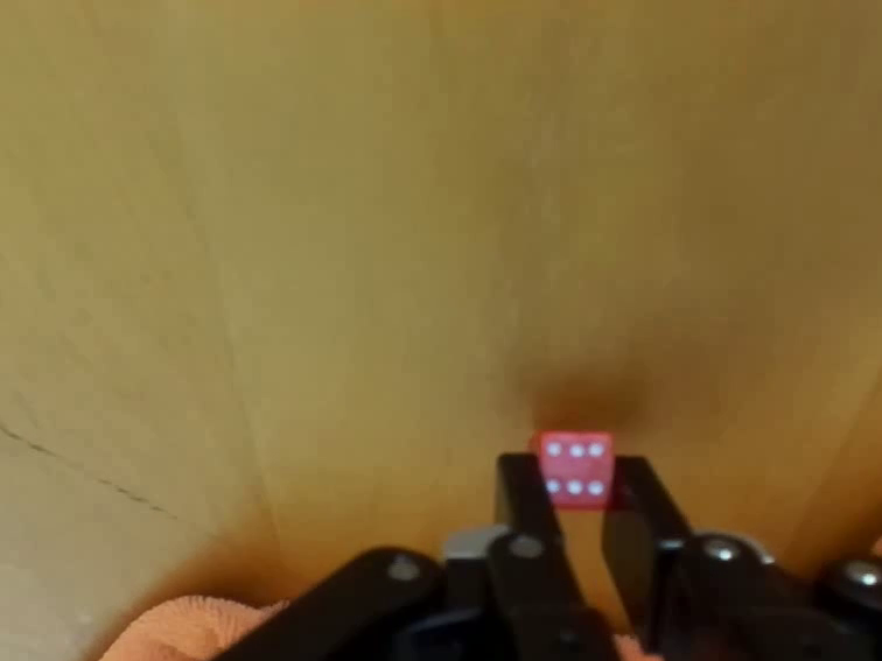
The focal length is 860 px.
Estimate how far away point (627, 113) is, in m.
0.129
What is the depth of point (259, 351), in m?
0.174
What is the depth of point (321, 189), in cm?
14.4
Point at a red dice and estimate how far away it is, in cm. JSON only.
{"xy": [586, 469], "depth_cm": 16.8}
